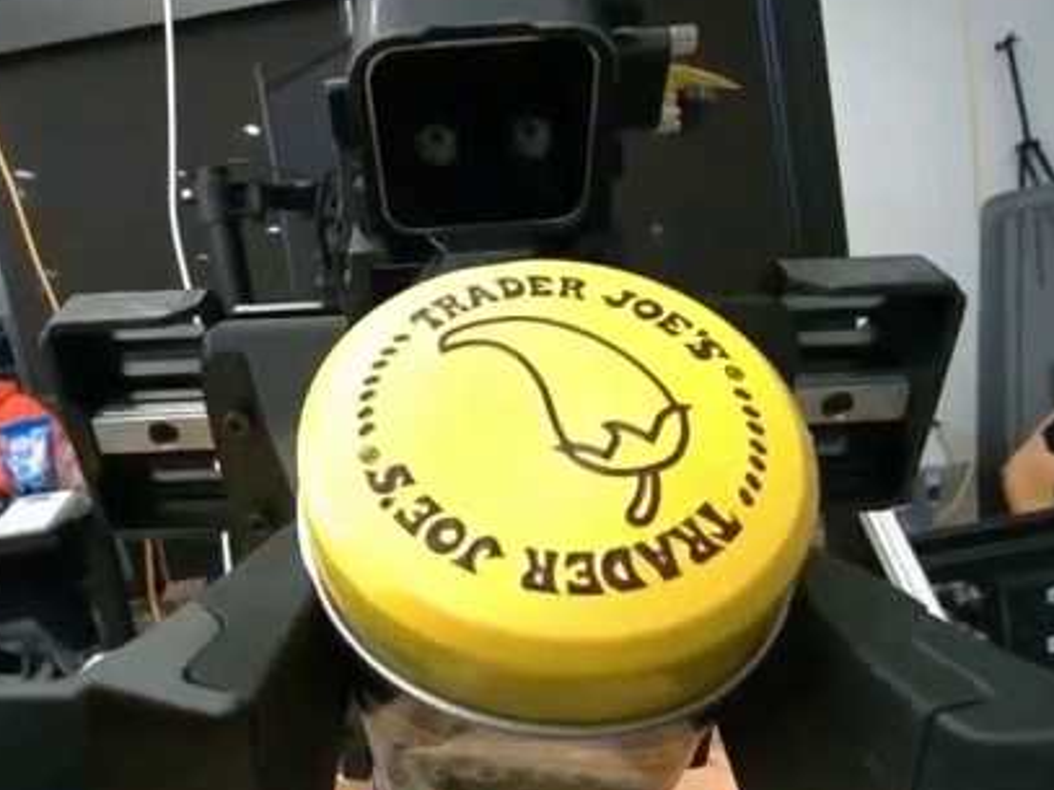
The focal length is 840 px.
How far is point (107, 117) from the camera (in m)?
2.685
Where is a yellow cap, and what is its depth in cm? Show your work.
Position in the image: (560, 470)
Opposite edges: (301, 494), (814, 494)
Span in pixels = 814 - 301 = 513 px
Actual span ~ 4.3 cm
Distance from the camera = focal length * actual span / span in pixels = 840 * 4.3 / 513 = 7.0 cm
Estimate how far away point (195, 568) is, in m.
2.530
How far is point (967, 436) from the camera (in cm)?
147.9
